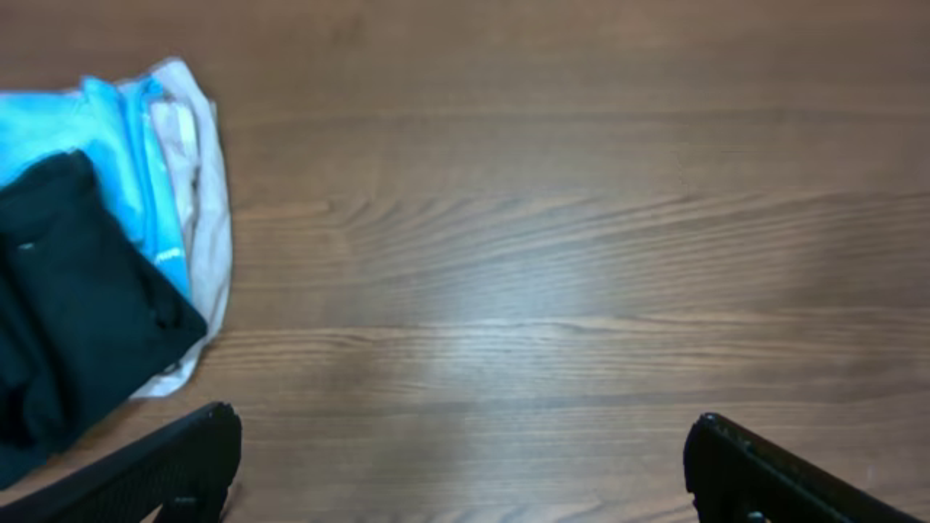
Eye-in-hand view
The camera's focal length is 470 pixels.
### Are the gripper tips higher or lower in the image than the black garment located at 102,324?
lower

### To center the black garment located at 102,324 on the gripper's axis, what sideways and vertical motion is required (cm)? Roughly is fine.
left by 25; down by 11

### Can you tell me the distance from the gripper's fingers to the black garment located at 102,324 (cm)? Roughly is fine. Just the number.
33

